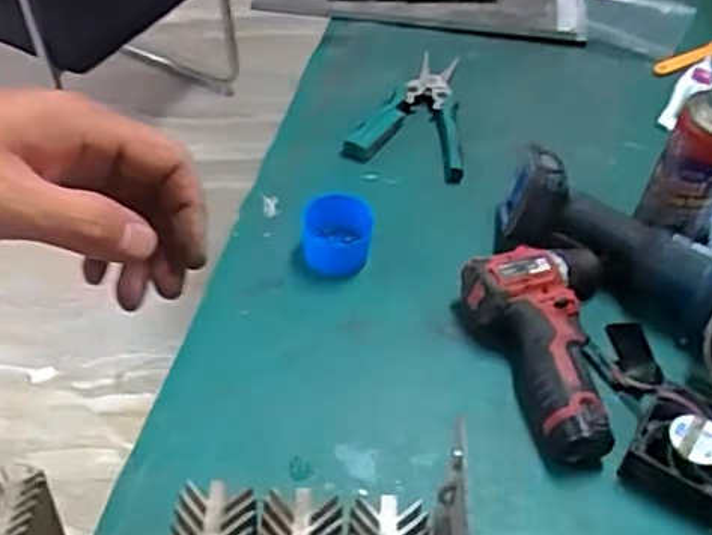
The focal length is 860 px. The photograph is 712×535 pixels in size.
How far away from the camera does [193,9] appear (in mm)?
2499

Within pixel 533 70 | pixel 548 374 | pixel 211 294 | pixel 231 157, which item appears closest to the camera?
pixel 548 374

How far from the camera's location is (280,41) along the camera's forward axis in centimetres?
254.1

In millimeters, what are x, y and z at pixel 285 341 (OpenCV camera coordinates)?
(-65, 67, 781)

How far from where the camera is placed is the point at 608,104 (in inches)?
43.63

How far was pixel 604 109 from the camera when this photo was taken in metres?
1.11

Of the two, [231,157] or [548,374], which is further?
[231,157]

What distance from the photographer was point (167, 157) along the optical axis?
32.7 cm

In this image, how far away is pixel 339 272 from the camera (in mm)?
827

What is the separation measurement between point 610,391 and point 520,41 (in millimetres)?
517

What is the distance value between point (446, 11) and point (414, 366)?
0.53m

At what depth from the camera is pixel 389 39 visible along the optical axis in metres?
1.07

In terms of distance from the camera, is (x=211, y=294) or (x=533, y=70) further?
(x=533, y=70)

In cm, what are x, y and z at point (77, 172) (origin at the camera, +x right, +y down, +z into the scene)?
(-10.7, -3.6, 32.2)

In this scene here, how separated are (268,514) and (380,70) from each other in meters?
0.83

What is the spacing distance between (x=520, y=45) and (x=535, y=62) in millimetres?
29

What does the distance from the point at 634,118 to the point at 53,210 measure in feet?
3.11

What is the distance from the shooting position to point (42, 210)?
29.5 cm

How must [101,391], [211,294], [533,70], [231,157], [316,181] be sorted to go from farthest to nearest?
[231,157] → [101,391] → [533,70] → [316,181] → [211,294]

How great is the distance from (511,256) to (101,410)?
107.2cm

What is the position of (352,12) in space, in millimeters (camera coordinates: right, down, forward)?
(-4, -342, 1145)

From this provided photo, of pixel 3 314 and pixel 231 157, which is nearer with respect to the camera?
pixel 3 314

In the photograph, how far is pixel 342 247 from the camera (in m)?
0.81
